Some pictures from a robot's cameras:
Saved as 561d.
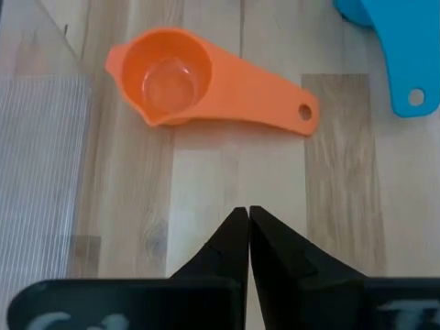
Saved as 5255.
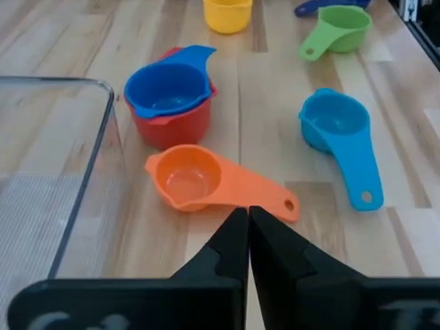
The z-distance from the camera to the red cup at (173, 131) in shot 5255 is twenty-eight centimetres.
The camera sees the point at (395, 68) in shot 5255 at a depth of forty centimetres.
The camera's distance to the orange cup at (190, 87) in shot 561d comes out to twenty-one centimetres.
